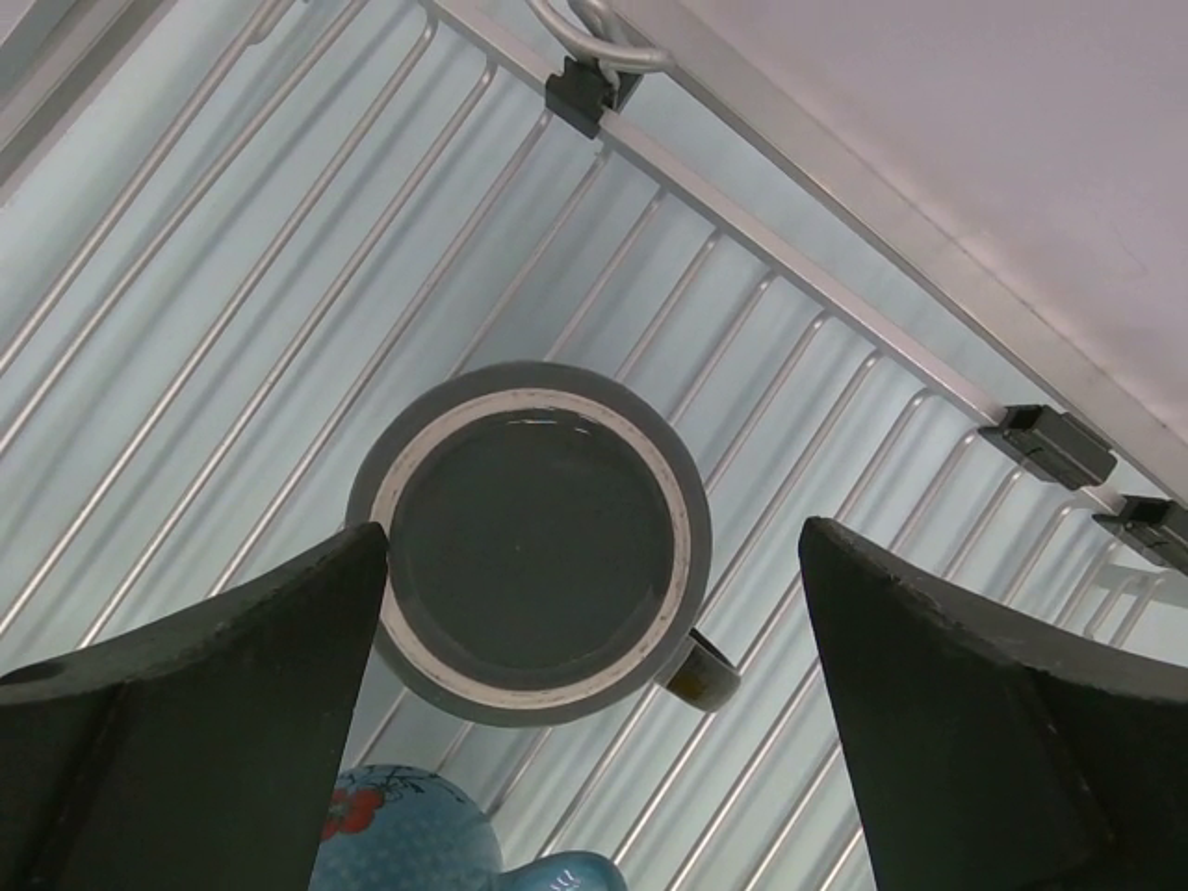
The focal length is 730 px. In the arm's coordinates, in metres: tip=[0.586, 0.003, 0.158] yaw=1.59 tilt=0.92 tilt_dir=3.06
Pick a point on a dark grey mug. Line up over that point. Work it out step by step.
Dark grey mug: at (539, 500)
Spot straight below the gripper: (583, 531)
Offset right in the picture ≈ -0.010 m
Offset up in the picture ≈ 0.007 m
Picture right, in the arm's axes = (cos(yaw), sin(yaw)) = (cos(1.59), sin(1.59)) = (-0.019, 1.000)
Picture up, in the arm's axes = (-sin(yaw), cos(yaw)) = (-1.000, -0.019)
Move = offset right · picture right + offset up · picture up = -0.010 · (-0.019, 1.000) + 0.007 · (-1.000, -0.019) = (-0.007, -0.010) m
Goal = tip + move = (0.586, 0.003) + (-0.007, -0.010) = (0.579, -0.007) m
Distance to move = √((-0.007)² + (-0.010)²) = 0.012 m
Lined up to begin with (within 0.02 m)? 0.012 < 0.02, so yes
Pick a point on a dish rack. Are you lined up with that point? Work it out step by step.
Dish rack: at (320, 208)
Spot straight below the gripper: (583, 531)
Offset right in the picture ≈ -0.087 m
Offset up in the picture ≈ 0.115 m
Picture right, in the arm's axes = (cos(yaw), sin(yaw)) = (cos(1.59), sin(1.59)) = (-0.019, 1.000)
Picture up, in the arm's axes = (-sin(yaw), cos(yaw)) = (-1.000, -0.019)
Move = offset right · picture right + offset up · picture up = -0.087 · (-0.019, 1.000) + 0.115 · (-1.000, -0.019) = (-0.113, -0.089) m
Goal = tip + move = (0.586, 0.003) + (-0.113, -0.089) = (0.473, -0.086) m
Distance to move = √((-0.113)² + (-0.089)²) = 0.144 m
Lined up (within 0.02 m)? 0.144 ≥ 0.02, so no
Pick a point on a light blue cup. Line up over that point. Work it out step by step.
Light blue cup: at (401, 830)
Spot straight below the gripper: (583, 531)
Offset right in the picture ≈ -0.048 m
Offset up in the picture ≈ -0.092 m
Picture right, in the arm's axes = (cos(yaw), sin(yaw)) = (cos(1.59), sin(1.59)) = (-0.019, 1.000)
Picture up, in the arm's axes = (-sin(yaw), cos(yaw)) = (-1.000, -0.019)
Move = offset right · picture right + offset up · picture up = -0.048 · (-0.019, 1.000) + (-0.092) · (-1.000, -0.019) = (0.093, -0.046) m
Goal = tip + move = (0.586, 0.003) + (0.093, -0.046) = (0.679, -0.043) m
Distance to move = √(0.093² + (-0.046)²) = 0.104 m
Lined up to begin with (within 0.02 m)? 0.104 ≥ 0.02, so no
